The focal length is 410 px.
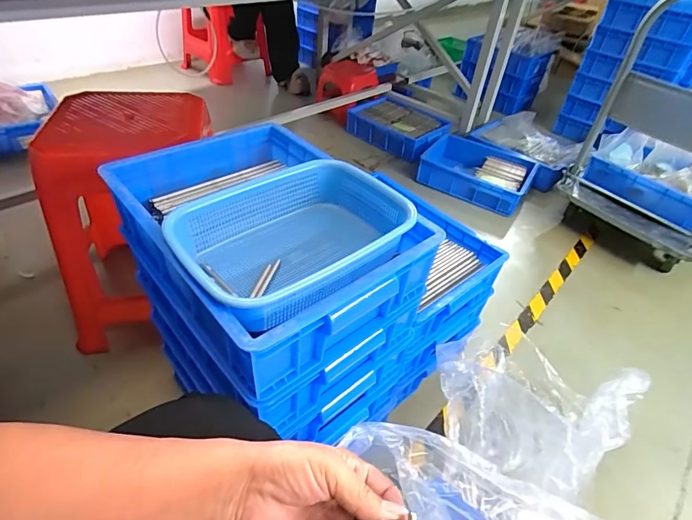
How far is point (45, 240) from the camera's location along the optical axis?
1240mm

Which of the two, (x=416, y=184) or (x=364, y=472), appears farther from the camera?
(x=416, y=184)

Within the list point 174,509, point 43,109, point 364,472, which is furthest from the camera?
point 43,109

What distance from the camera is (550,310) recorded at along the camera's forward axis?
3.822ft

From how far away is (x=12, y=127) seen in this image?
1.387 m

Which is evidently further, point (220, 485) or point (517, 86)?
point (517, 86)

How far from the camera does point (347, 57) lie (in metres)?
2.149

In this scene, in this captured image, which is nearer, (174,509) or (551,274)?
(174,509)

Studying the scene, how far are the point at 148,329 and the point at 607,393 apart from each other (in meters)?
0.915

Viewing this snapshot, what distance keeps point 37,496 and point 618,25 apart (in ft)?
7.862

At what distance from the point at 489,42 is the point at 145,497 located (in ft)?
6.148

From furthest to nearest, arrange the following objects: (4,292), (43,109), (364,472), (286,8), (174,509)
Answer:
(286,8), (43,109), (4,292), (364,472), (174,509)

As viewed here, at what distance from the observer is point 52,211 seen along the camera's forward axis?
0.734 m

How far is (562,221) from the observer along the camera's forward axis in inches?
59.25

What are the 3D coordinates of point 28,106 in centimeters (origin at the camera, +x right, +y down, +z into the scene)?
(-109.9, -53.0, 140.3)

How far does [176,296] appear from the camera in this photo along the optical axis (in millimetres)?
557

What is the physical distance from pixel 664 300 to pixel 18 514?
59.52 inches

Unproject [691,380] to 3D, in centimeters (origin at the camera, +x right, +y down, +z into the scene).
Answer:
(87.0, 30.4, 102.3)

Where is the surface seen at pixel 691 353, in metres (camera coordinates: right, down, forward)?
(0.921, 0.248, 1.080)

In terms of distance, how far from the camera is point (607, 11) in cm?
181.9

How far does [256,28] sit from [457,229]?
175.4cm

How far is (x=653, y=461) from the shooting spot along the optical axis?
86.4 centimetres

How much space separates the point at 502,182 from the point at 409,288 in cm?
118.0
